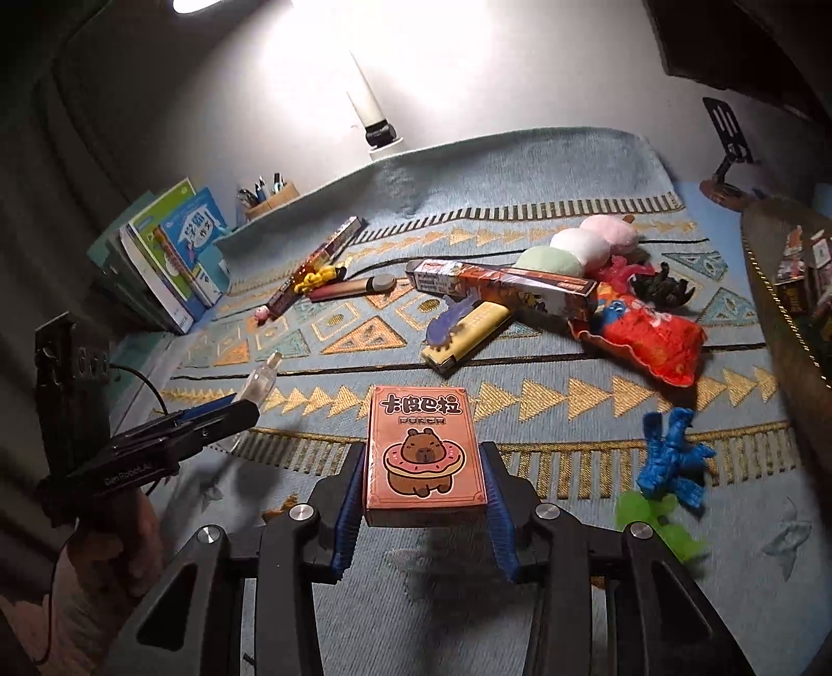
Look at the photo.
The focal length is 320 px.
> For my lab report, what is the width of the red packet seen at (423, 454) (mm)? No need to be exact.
The real-world width of the red packet seen at (423, 454) is close to 38 mm.
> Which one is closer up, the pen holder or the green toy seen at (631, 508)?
Of the pen holder and the green toy seen at (631, 508), the shallower in depth is the green toy.
